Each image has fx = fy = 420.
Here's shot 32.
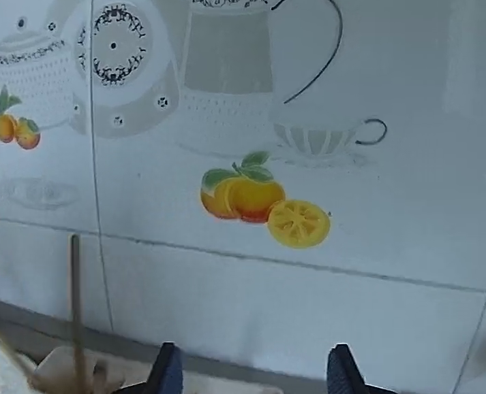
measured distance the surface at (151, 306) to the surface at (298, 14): 0.275 m
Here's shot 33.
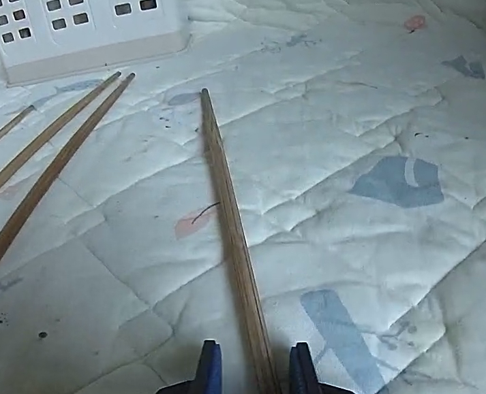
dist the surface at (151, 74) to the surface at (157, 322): 0.241 m
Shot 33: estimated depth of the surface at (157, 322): 0.143 m
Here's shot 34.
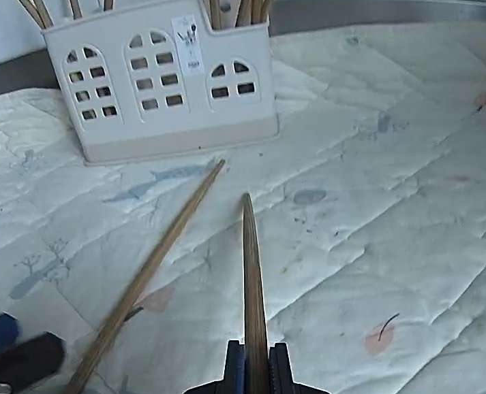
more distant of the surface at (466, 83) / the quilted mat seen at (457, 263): the surface at (466, 83)
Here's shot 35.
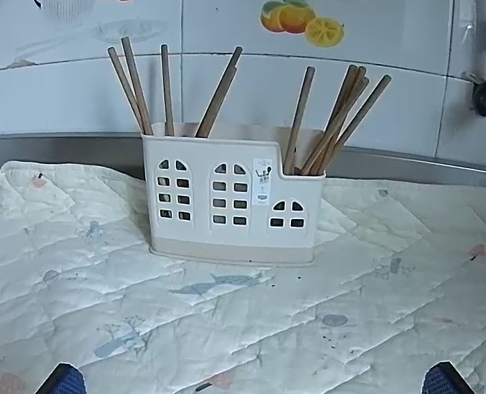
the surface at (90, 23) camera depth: 0.518 m
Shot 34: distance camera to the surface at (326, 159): 0.337 m
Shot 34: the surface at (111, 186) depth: 0.353 m
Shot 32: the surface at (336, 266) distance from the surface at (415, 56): 0.163 m
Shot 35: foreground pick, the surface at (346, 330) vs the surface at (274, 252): the surface at (346, 330)
